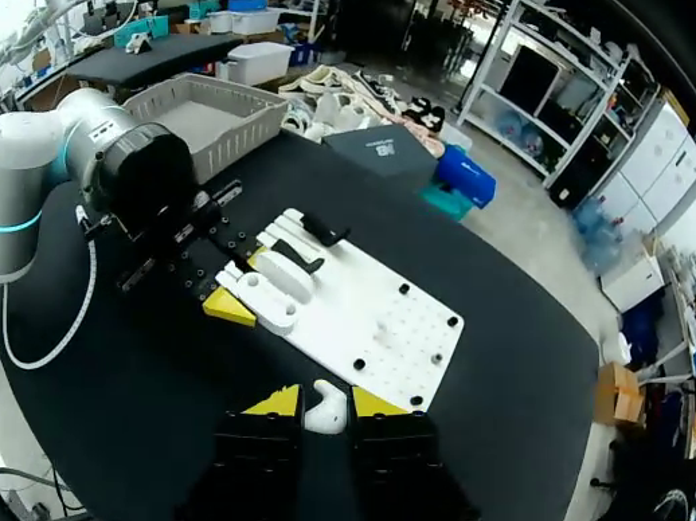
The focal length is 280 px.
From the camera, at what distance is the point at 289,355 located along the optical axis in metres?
0.299

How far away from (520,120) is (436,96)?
119.1cm

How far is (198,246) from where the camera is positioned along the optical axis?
0.346 meters

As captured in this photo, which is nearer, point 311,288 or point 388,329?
point 311,288

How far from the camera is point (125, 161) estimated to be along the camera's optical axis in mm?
129

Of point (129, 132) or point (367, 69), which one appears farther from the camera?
point (367, 69)

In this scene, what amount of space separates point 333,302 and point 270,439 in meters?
0.280

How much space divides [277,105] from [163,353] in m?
0.450

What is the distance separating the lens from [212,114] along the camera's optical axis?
54.2cm

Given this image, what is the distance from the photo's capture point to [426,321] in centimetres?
35.3

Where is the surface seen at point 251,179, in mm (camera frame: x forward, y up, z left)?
(441, 138, 158)

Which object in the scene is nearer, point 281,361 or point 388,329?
point 281,361

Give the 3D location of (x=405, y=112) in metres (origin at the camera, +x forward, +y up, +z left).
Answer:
(1.177, 0.694, -0.274)

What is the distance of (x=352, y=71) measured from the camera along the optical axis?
116.47 inches

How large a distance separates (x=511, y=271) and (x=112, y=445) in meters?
0.655

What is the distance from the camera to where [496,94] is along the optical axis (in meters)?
2.228

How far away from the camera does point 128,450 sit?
18.5 cm

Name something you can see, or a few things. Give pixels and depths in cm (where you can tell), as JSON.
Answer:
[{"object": "small white earbud", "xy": [324, 414]}, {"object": "black stand", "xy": [321, 228], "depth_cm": 37.1}]
